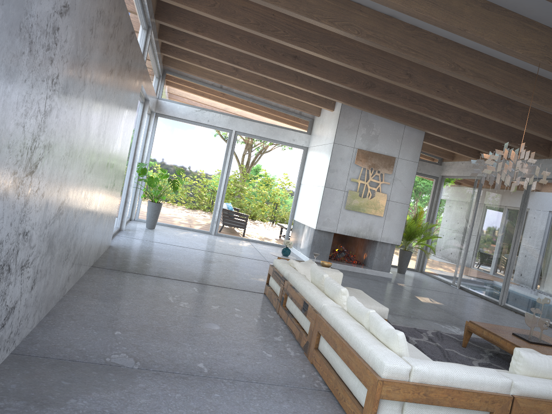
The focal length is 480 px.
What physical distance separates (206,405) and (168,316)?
5.91ft

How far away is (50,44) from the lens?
2791 millimetres

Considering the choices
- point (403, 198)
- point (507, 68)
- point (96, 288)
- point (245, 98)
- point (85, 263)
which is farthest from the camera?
point (245, 98)

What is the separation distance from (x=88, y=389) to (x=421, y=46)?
5.47 m

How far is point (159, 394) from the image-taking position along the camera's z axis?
10.1 feet

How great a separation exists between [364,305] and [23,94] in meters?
4.54

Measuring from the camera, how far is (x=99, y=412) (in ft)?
8.96

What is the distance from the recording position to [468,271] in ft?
37.3

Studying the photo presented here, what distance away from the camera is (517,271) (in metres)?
9.83

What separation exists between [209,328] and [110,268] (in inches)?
87.6

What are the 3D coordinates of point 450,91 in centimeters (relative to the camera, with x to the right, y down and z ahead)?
(278, -183, 759)

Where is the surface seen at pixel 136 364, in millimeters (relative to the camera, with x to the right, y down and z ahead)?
(-1014, 1143, 3465)

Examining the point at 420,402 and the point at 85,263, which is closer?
the point at 420,402

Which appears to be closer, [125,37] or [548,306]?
[125,37]

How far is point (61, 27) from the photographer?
293 cm

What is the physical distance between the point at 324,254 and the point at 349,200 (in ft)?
4.30

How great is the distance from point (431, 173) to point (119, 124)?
9383 mm

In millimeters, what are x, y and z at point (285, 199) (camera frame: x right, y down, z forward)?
(260, -203, 12441)

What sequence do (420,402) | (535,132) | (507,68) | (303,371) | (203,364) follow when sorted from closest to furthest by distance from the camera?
(420,402) < (203,364) < (303,371) < (507,68) < (535,132)

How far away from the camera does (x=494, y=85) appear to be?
253 inches

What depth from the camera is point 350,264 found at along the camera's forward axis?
1095cm

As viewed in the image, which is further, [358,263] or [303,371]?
[358,263]

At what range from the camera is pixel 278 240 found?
1248cm
